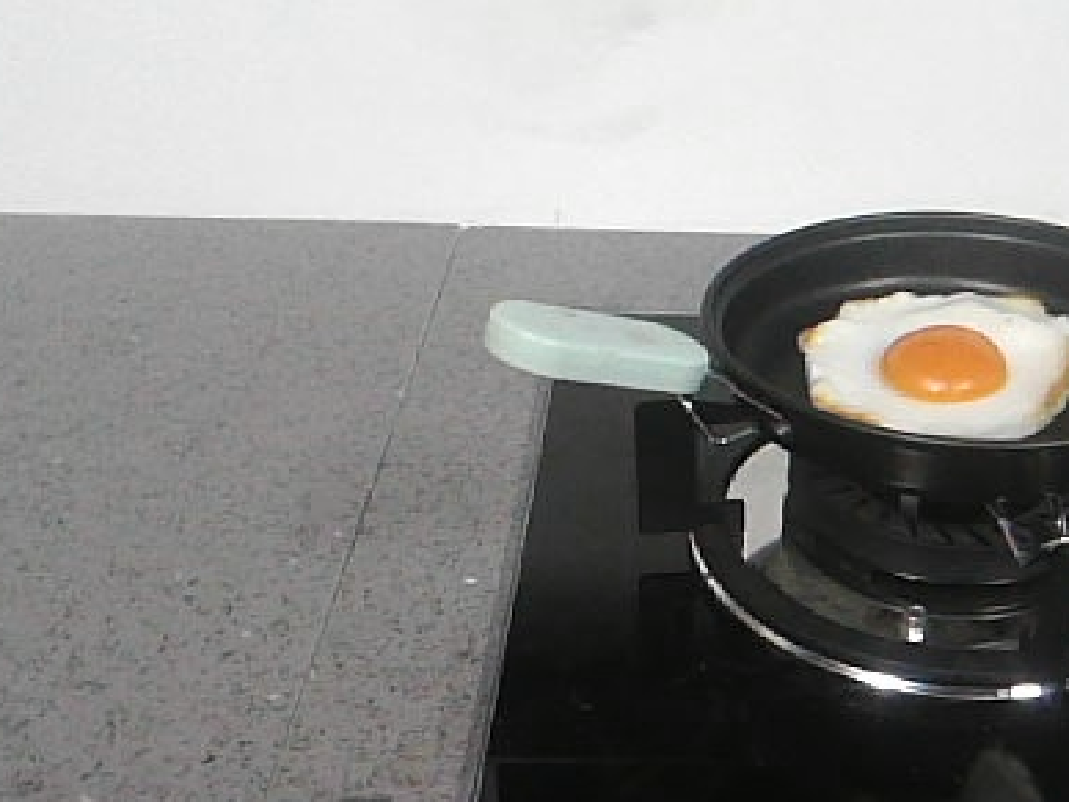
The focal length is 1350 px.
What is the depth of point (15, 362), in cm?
58.2
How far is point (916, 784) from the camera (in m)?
0.389
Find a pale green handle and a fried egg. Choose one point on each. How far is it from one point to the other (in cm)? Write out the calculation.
Pale green handle: at (533, 337), depth ≈ 35.6 cm
Fried egg: at (924, 365), depth ≈ 42.5 cm
Offset across the image ≈ 11.4 cm
Depth offset = 42.5 - 35.6 = 6.9 cm
Total distance = √(offset across the image² + depth offset²) = √(11.4² + 6.9²) = 13.3 cm
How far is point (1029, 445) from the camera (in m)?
0.366
